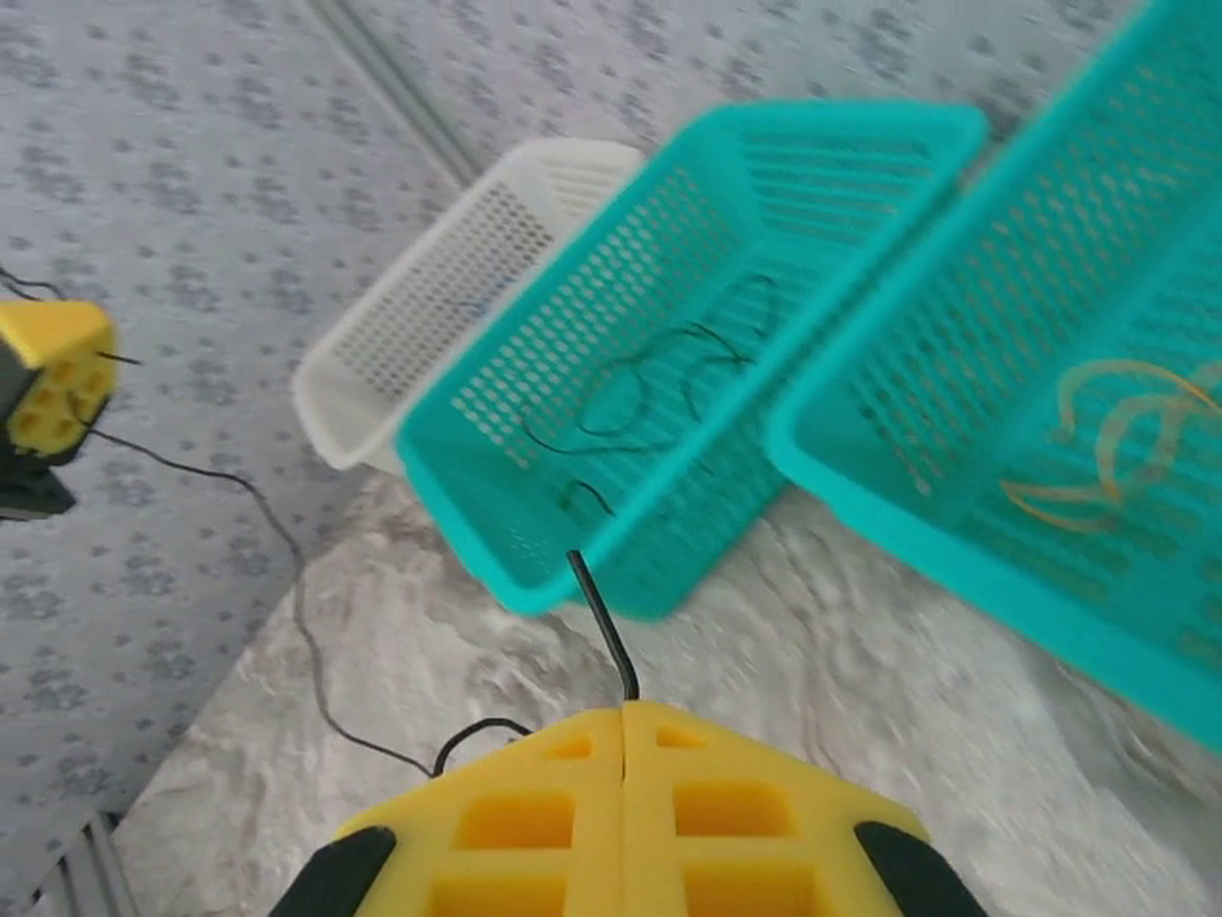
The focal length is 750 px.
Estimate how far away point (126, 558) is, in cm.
66.5
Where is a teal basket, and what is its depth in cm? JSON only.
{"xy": [596, 428], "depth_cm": 57.5}
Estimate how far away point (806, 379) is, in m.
0.33
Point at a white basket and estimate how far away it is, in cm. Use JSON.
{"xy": [371, 367], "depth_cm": 77.0}
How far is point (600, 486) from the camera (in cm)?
53.2
